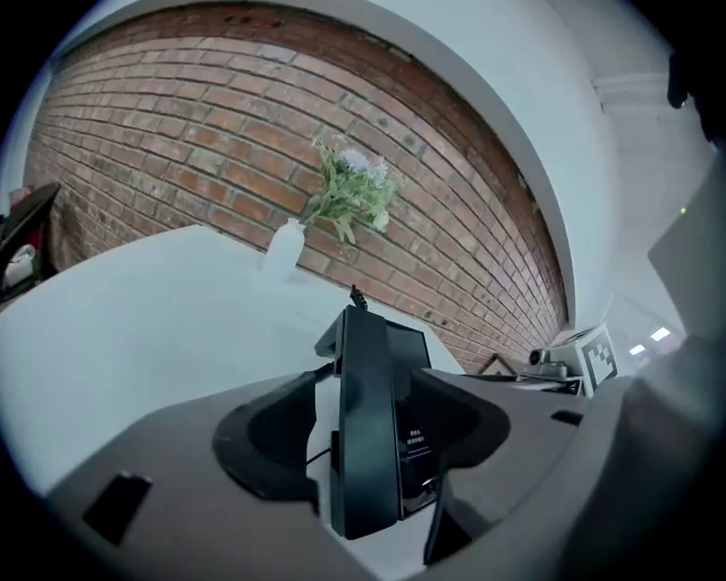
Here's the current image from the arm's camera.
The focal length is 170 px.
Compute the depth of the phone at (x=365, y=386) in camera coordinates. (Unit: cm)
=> 12.8 centimeters
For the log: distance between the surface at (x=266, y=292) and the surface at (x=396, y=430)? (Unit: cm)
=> 28.8 centimeters
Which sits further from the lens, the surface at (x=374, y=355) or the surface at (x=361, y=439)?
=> The surface at (x=374, y=355)
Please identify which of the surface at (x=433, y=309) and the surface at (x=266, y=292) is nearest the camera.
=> The surface at (x=266, y=292)
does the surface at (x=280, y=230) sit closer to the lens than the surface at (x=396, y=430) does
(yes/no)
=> No
